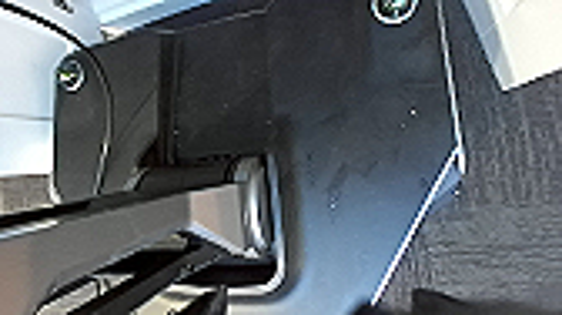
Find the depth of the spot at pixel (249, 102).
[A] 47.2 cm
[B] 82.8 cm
[A] 47.2 cm

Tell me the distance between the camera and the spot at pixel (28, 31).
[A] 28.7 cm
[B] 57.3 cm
[B] 57.3 cm

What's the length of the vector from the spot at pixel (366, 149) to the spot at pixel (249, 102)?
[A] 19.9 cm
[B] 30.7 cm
[A] 19.9 cm

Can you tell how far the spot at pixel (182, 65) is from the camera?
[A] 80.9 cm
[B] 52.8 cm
[B] 52.8 cm

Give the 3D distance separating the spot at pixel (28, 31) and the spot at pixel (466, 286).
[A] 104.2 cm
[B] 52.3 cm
[A] 104.2 cm

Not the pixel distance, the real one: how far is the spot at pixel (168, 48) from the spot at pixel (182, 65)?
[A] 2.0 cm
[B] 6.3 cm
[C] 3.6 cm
[C] 3.6 cm

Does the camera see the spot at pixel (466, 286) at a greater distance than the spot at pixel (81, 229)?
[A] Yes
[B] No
[A] Yes

